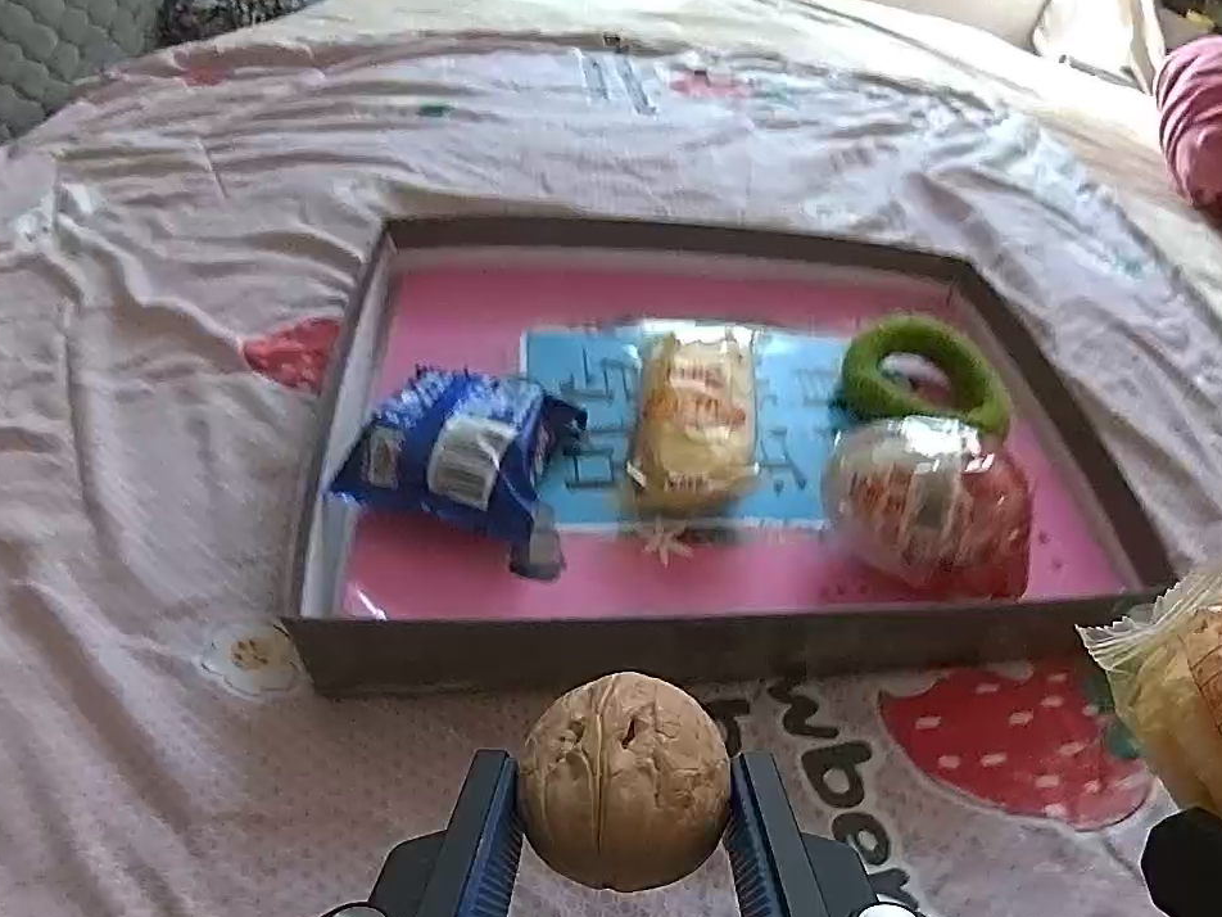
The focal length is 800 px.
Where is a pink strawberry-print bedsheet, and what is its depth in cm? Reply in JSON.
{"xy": [3, 461], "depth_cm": 25.5}
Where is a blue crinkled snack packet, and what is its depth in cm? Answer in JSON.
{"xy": [458, 461], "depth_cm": 24.4}
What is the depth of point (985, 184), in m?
0.52
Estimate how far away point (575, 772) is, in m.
0.11
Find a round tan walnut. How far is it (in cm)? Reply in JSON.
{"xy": [625, 778], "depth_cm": 10.6}
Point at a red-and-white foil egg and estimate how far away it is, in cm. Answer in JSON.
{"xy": [933, 502], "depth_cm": 23.2}
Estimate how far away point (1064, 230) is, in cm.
50.1
